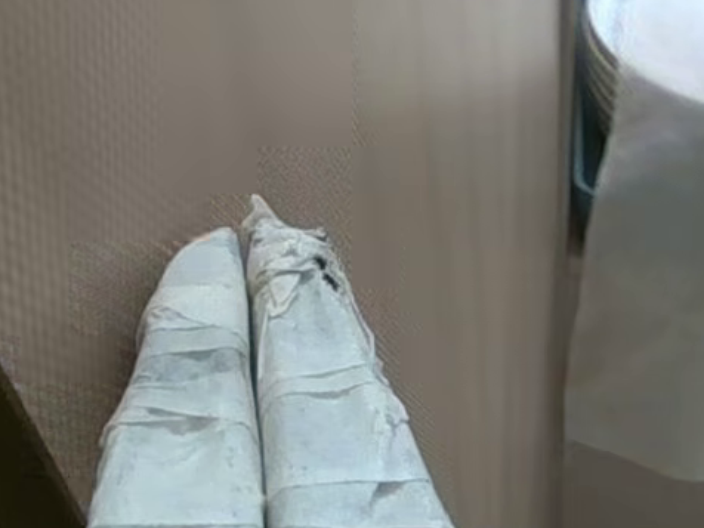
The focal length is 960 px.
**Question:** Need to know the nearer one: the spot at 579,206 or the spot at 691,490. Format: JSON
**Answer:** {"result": "spot at 579,206"}

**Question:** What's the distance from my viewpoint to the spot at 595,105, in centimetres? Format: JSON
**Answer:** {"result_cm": 61.0}

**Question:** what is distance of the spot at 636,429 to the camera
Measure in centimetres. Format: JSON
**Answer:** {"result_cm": 69.8}

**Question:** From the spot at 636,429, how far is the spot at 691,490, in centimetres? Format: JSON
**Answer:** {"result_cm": 8.9}

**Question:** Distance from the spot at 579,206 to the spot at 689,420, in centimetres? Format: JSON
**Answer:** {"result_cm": 18.4}

